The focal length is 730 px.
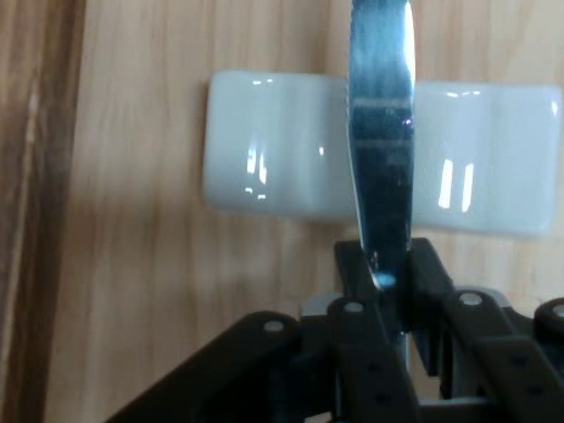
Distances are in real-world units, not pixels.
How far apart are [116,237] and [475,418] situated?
154 millimetres

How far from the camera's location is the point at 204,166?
22.4 centimetres

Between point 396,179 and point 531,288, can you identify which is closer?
point 396,179

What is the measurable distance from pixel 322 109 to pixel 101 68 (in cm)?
8.2

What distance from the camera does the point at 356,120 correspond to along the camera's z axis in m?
0.17

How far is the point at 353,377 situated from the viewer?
117 millimetres

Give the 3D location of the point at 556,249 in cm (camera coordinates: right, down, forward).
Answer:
(8.0, 1.1, 21.9)

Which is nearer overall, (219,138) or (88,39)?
(219,138)

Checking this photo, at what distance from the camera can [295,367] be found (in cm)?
13.8

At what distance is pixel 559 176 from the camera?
22.1cm

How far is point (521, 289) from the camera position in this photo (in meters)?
0.22

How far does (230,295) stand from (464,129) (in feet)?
0.28

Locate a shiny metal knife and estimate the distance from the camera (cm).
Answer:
[381, 109], 17.2 cm

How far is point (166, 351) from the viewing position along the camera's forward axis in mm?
233

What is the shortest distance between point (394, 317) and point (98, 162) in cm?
11.6

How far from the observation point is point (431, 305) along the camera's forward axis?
0.16m

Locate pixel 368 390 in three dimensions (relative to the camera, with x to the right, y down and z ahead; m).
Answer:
(0.013, 0.027, 0.112)

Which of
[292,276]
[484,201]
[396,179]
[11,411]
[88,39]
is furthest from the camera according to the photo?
[88,39]
